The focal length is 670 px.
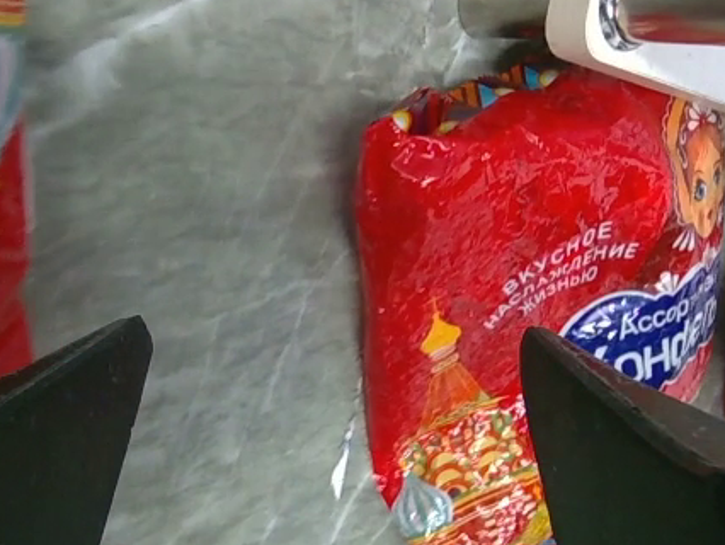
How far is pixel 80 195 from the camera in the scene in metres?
0.185

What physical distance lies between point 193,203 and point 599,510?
14.9 cm

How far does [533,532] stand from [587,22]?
213 millimetres

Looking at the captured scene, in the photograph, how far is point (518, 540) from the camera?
0.292 m

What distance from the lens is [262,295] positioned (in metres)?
0.231

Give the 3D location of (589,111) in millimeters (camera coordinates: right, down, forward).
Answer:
(79, -56, 231)

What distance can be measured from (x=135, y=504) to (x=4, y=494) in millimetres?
147

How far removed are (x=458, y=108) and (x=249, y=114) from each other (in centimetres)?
6.7

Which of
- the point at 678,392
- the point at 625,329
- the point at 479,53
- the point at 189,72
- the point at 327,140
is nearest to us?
the point at 189,72

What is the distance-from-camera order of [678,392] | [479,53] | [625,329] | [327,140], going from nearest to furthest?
[327,140] → [479,53] → [625,329] → [678,392]

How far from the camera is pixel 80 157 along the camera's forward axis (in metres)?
0.182

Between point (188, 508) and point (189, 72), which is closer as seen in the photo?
point (189, 72)

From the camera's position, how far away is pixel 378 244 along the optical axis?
218 mm

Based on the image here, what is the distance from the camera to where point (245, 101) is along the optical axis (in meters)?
0.205

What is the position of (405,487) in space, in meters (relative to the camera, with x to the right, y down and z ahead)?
(0.018, 0.091, 0.285)

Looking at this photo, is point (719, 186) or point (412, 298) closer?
point (412, 298)

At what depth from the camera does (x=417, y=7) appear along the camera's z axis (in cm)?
23.2

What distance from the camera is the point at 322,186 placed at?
23.2 cm

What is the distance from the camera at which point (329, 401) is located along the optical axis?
0.264 m

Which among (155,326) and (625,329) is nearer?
(155,326)

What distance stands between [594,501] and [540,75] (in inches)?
6.93

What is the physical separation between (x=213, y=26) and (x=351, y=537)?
219mm

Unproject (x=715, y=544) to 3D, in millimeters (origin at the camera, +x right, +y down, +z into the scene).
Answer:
(36, 28, 68)
